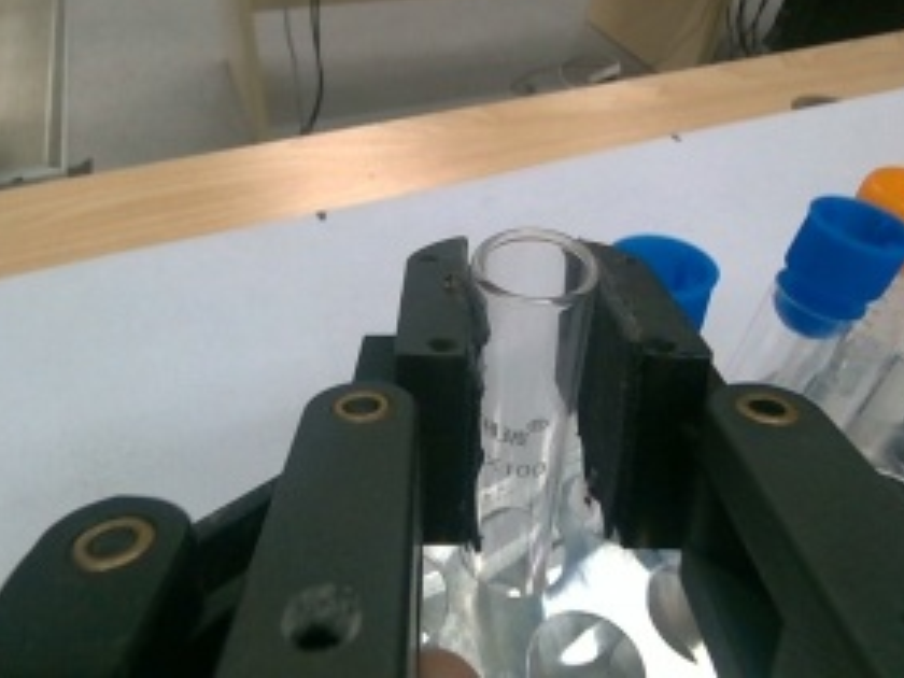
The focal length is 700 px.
Question: To bring the tube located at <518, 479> to the blue cap located at <853, 243>, should the robot move it toward the left or the right side of the image?
Answer: right

Question: Picture-wise, is the blue cap located at <853, 243> up or down from the tube?
Answer: up

Question: Is the width of the blue cap located at <853, 243> shorter than 3 centimeters? Yes or no?
Answer: yes

